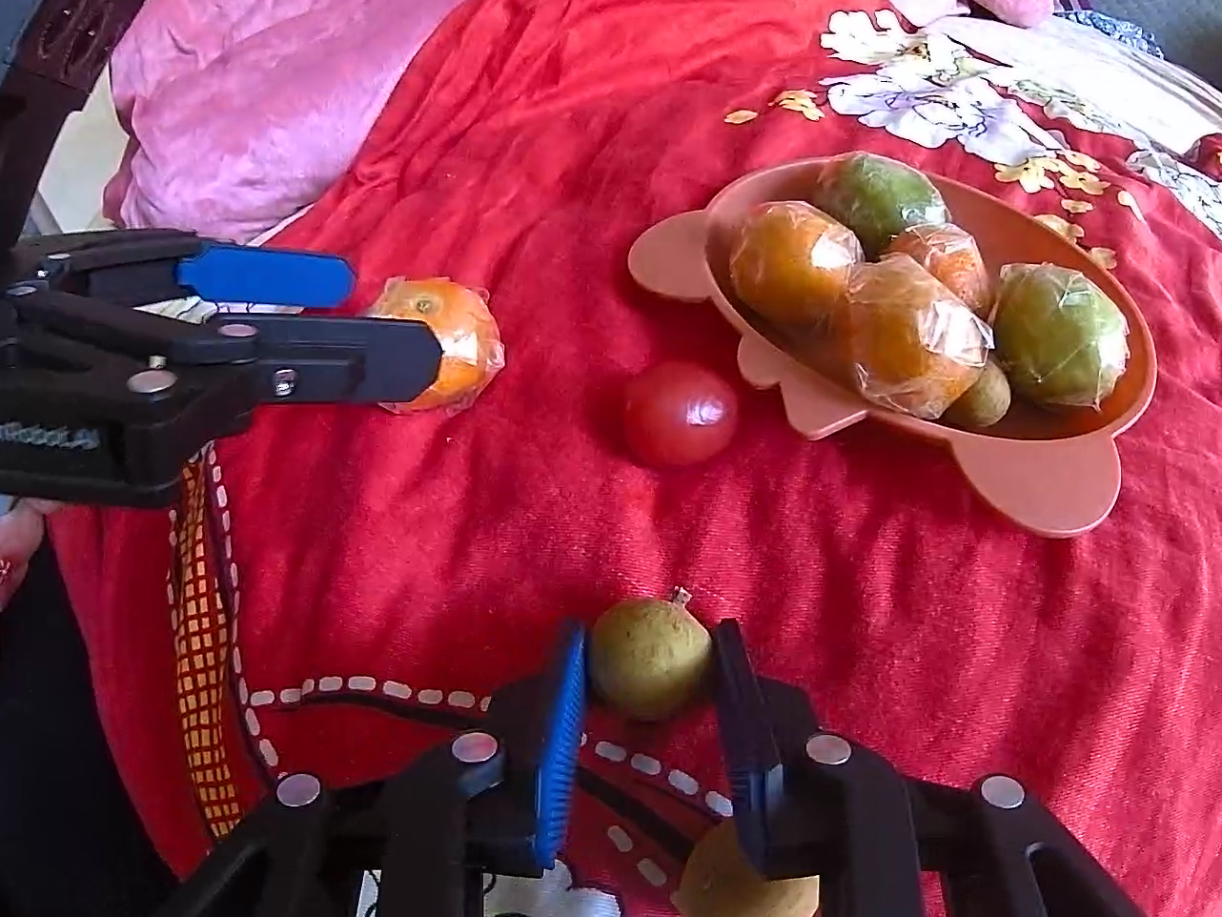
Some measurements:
<question>If the picture were mirrored vertically, on which side of the orange at (457, 340) would the small brown fruit at (650, 665) show up, right or left?
A. left B. right</question>
<answer>B. right</answer>
<question>Is it untrue that the small brown fruit at (650, 665) is not right of the orange at (457, 340)?
A. no B. yes</question>
<answer>B. yes</answer>
